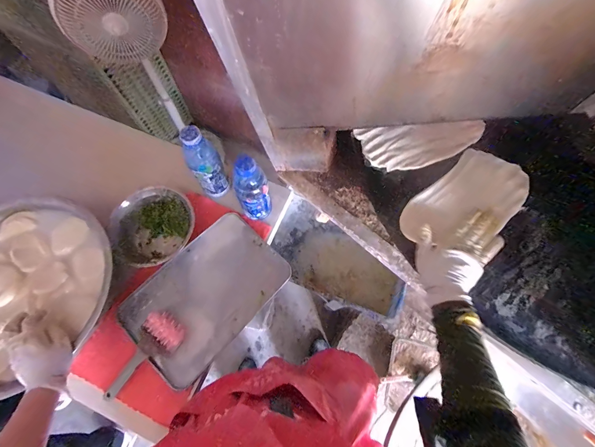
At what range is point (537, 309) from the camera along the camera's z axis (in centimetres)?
47.4

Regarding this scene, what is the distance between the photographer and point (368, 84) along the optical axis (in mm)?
378

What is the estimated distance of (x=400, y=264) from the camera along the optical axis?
580mm

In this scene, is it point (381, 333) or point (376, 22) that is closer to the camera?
point (376, 22)

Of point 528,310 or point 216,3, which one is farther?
point 528,310

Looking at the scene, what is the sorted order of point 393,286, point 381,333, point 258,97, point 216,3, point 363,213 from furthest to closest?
point 381,333
point 393,286
point 363,213
point 258,97
point 216,3

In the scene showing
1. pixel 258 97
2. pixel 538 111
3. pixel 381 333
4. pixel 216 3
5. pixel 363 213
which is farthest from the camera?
pixel 381 333

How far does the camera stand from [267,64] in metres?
0.34

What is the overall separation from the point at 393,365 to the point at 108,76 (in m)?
1.55

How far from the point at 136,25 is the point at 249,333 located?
1.17 meters

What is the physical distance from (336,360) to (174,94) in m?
1.39

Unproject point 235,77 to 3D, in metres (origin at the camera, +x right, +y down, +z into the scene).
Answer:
(-0.077, -0.181, 0.356)

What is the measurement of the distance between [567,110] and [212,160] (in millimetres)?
616

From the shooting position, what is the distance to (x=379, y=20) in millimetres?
288

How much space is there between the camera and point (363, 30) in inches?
11.84

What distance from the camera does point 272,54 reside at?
326mm

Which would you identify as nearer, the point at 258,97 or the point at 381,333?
the point at 258,97

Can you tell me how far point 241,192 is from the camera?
1.877 feet

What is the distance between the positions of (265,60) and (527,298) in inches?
21.56

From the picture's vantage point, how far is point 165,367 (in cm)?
59.2

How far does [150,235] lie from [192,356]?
0.29m

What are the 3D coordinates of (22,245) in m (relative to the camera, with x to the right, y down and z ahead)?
(-0.567, 0.046, 0.591)

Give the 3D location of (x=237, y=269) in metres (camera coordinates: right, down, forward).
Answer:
(-0.140, 0.106, 0.670)
